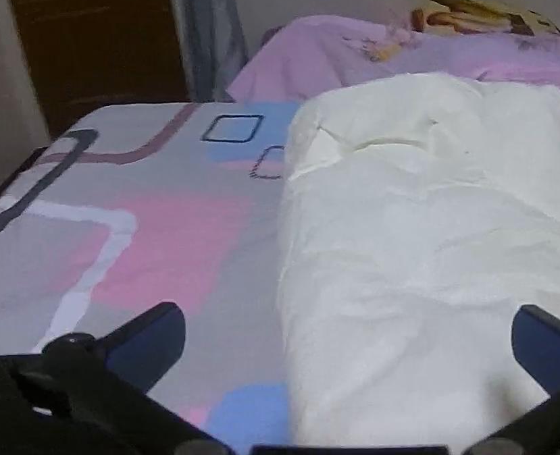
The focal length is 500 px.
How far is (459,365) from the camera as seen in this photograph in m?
0.219

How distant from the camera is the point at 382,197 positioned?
30.1 cm

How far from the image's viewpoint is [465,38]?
0.848m

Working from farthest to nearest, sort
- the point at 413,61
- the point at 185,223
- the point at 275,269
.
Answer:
the point at 413,61 → the point at 185,223 → the point at 275,269

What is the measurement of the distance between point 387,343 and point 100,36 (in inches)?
83.07

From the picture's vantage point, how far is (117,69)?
2048 millimetres

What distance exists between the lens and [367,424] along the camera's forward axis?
21.5cm

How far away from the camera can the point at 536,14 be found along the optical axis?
1448mm

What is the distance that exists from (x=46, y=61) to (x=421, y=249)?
91.07 inches

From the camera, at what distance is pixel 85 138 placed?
660 millimetres

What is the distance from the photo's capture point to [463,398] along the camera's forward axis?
20.7cm

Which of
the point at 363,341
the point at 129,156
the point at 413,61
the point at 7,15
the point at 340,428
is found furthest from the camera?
the point at 7,15

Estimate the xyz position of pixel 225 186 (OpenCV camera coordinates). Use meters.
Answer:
(-0.058, -0.043, 0.535)

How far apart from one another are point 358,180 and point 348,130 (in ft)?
0.160

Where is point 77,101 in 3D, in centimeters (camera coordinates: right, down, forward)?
(-97.3, -57.0, 219.7)

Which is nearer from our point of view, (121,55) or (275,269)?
(275,269)

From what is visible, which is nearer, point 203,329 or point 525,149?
point 525,149

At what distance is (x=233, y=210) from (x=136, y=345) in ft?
1.281

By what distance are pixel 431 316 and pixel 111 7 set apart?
2058 mm

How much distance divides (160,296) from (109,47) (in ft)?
6.205

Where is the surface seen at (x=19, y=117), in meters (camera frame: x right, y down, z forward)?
(-1.325, -0.519, 2.250)

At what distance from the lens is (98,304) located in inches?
16.44

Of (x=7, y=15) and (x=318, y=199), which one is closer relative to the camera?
(x=318, y=199)
